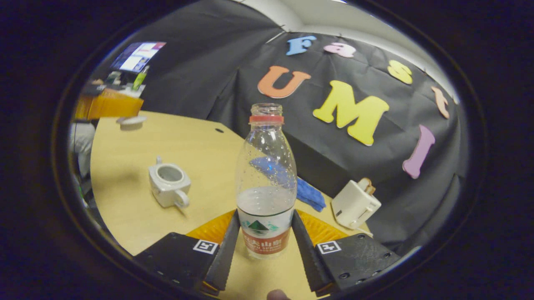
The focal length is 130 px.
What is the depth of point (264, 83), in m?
0.878
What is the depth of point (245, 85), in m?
0.942
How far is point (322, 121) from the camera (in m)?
0.658
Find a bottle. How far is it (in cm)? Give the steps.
Location: (265, 172)
Edges: (235, 181), (296, 181)
Apparent size = 296 - 235 = 61 px
Physical size ≈ 5.5 cm
Distance from the camera = focal length * physical size / apparent size = 130 * 5.5 / 61 = 11.7 cm
